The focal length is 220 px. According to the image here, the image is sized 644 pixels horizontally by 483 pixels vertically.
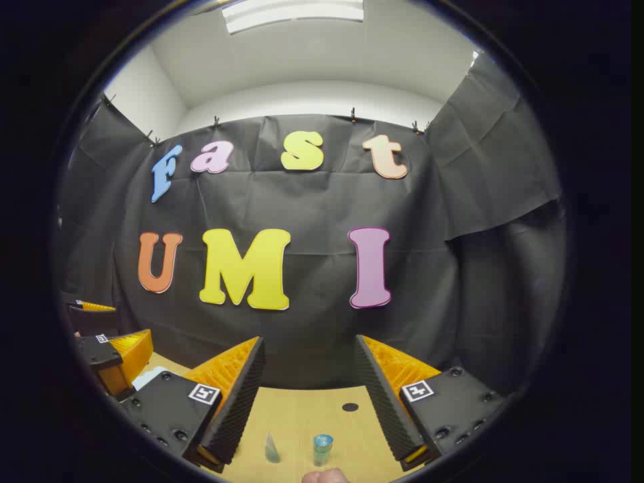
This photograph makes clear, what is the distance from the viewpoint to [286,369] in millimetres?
598

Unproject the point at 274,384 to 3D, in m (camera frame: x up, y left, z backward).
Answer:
(-0.583, 0.162, -0.582)

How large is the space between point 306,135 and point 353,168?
0.289 metres

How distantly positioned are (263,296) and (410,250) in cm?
55.7

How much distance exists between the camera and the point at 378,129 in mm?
908

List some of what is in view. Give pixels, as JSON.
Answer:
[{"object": "blue cap", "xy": [321, 448]}, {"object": "small teal tube", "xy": [272, 448]}, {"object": "table", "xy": [309, 410]}]

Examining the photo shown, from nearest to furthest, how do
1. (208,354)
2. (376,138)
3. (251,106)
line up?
(208,354) < (376,138) < (251,106)

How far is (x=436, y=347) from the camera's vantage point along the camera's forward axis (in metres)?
0.652

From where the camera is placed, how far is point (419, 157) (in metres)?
0.876

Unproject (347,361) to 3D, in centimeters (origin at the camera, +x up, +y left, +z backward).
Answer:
(-46.4, -9.2, -61.7)

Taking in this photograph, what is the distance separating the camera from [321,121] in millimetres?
875

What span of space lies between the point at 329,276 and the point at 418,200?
509mm

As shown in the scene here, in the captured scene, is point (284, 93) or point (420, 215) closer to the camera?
point (420, 215)

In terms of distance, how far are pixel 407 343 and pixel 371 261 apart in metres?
0.376

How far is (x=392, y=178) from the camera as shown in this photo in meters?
0.819

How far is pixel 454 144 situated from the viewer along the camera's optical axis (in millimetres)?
797

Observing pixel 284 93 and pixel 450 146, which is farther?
pixel 284 93

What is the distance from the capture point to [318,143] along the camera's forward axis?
840 mm
